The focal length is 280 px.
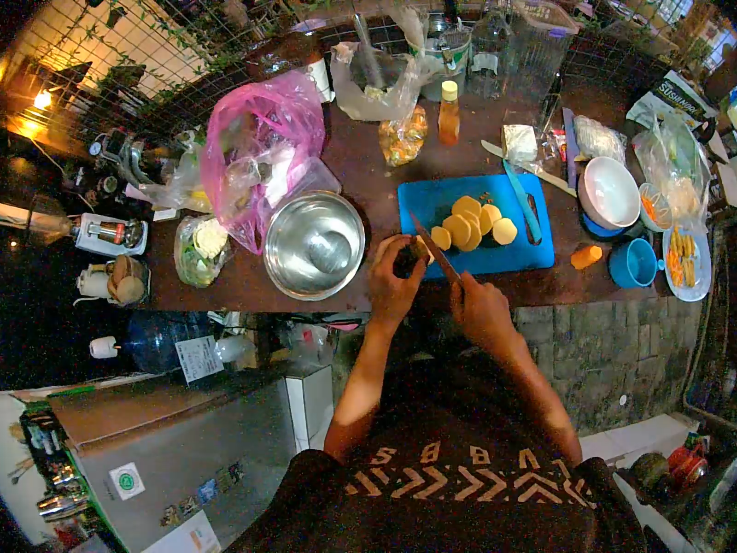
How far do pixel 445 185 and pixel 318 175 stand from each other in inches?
10.50

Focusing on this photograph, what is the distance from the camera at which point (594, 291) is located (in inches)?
16.63

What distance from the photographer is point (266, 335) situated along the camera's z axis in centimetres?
112.9

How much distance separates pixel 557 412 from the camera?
0.38 m

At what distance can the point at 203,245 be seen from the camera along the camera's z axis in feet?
1.91

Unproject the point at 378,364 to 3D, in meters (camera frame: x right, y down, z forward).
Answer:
(0.016, 0.139, 0.435)

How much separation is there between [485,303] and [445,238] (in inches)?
5.59

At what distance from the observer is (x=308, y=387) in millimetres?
1182

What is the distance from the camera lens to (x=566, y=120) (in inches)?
17.78

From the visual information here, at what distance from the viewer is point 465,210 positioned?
1.564 ft

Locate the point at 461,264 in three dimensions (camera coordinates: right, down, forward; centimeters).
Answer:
(17.1, -2.4, 50.7)

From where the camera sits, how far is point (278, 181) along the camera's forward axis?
0.58 metres

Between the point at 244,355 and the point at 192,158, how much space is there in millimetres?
824

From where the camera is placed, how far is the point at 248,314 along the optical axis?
1.07 meters

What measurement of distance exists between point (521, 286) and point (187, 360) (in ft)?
3.50

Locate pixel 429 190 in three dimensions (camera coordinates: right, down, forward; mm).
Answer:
(116, -167, 521)
